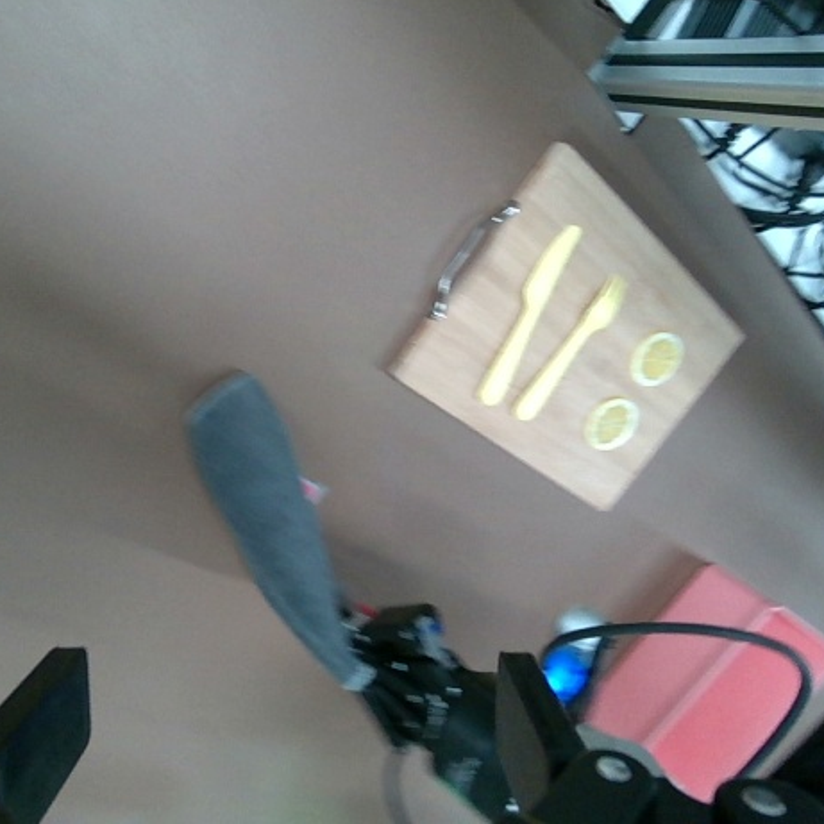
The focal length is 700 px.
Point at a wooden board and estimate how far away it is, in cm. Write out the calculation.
Location: (444, 363)
Edges: (497, 442), (653, 235)
Apparent size = √((653 - 497)² + (442 - 235)²) = 259 px
Physical size ≈ 23.5 cm
Distance from the camera = focal length × physical size / apparent size = 700 × 23.5 / 259 = 63.5 cm
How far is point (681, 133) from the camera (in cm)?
59.6
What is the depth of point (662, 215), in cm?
62.6
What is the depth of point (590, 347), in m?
0.647
